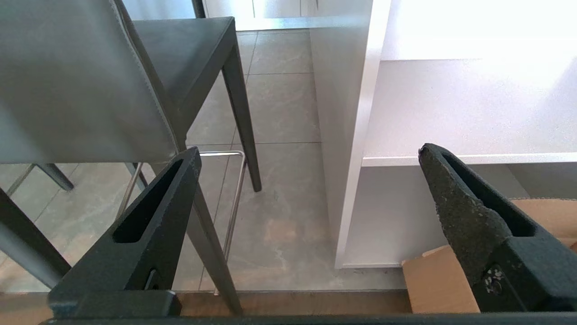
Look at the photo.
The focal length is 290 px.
direct distance the spot at pixel x=276, y=169–the cardboard box at x=437, y=280 (centimeters): 63.6
the spot at pixel x=69, y=92 depth (from camera) (centimeters): 27.8
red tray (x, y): not visible
the spot at pixel x=282, y=218 to the spot at pixel x=41, y=203 straight line (centimeters): 84.0
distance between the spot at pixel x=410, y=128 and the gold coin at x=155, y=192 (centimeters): can't see any gold coin
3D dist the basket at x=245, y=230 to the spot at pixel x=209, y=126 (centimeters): no basket in view
